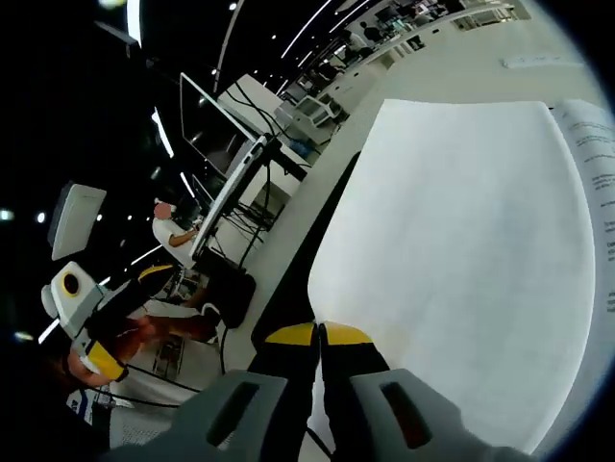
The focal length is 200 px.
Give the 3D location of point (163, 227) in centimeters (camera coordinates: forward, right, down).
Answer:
(171.6, -161.0, -8.4)

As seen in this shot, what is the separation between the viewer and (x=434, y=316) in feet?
0.30

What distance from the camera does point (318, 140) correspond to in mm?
3193

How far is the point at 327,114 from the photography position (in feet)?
8.55

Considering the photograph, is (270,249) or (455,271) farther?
(270,249)

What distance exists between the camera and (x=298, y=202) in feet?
1.27

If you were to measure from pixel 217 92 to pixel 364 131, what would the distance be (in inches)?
184.33

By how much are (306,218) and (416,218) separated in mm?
198

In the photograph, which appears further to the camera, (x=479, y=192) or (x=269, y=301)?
(x=269, y=301)

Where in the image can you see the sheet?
(602, 164)

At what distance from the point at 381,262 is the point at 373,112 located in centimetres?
38.5

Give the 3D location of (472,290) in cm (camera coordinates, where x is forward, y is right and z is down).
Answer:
(8.1, 8.3, 2.9)

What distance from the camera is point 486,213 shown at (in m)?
0.09

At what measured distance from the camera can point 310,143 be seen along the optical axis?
3.47 m

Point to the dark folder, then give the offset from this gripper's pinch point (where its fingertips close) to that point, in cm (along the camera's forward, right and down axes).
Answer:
(299, 278), offset (10.2, -2.3, -1.3)

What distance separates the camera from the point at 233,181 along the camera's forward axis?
1.077ft

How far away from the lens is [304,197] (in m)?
0.38

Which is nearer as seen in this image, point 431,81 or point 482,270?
point 482,270

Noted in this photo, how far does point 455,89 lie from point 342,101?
8.687 ft

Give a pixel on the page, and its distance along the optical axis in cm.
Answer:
[452,250], 10.5 cm
